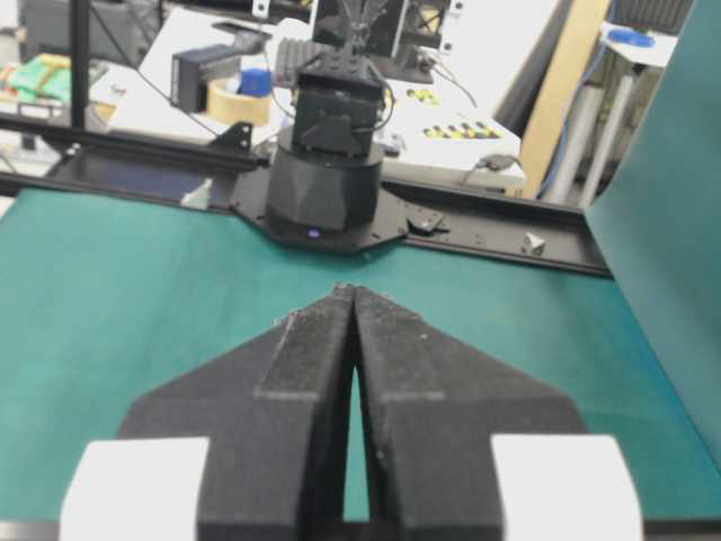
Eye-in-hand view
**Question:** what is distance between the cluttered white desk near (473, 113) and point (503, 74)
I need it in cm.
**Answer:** 80.4 centimetres

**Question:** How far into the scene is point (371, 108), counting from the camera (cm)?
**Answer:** 70.9 centimetres

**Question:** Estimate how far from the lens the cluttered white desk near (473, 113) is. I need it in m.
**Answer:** 1.378 metres

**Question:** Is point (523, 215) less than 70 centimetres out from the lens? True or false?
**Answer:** False

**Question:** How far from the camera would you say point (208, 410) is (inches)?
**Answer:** 3.3 inches

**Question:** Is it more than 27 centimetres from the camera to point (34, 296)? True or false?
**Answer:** True

